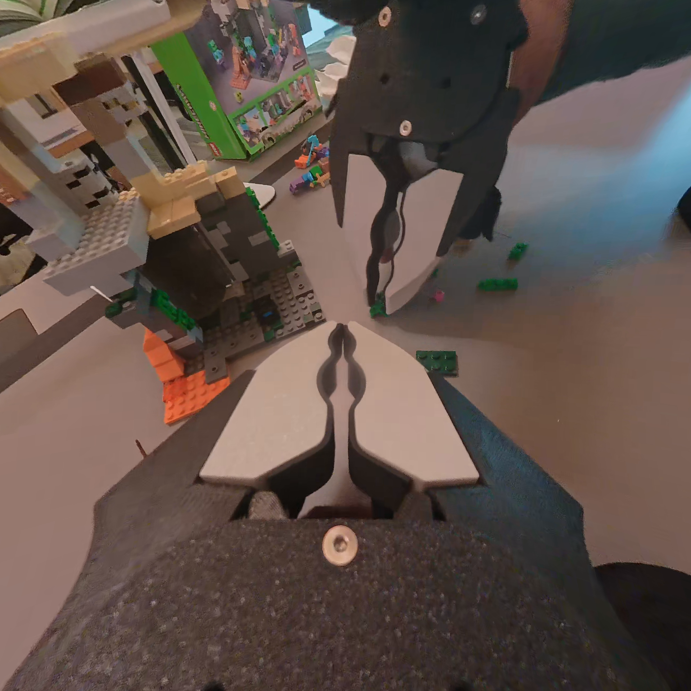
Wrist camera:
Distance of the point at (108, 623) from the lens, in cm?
4.0 cm
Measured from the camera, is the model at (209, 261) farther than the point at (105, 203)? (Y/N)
Y
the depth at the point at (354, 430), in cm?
7.5 cm
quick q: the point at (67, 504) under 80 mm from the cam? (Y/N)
N
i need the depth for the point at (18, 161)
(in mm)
150 mm
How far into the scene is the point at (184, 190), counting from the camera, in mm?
197 mm
